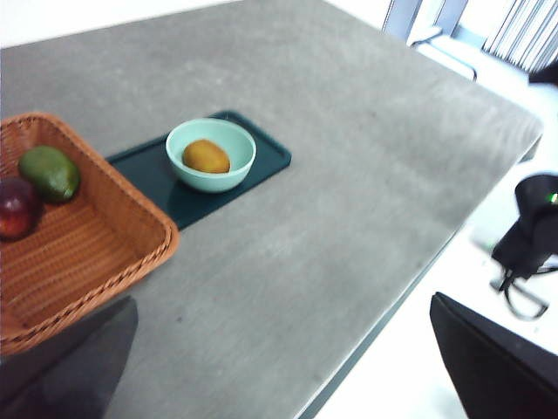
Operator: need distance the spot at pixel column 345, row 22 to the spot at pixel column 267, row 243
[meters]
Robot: 0.806m
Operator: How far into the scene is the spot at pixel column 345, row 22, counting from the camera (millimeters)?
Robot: 1077mm
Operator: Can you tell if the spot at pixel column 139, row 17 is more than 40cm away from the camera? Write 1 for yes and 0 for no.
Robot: 1
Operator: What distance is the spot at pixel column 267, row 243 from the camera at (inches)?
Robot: 20.5in
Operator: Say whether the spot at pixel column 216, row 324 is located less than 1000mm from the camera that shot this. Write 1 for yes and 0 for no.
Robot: 1
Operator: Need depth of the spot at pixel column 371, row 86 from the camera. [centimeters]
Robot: 86.3cm
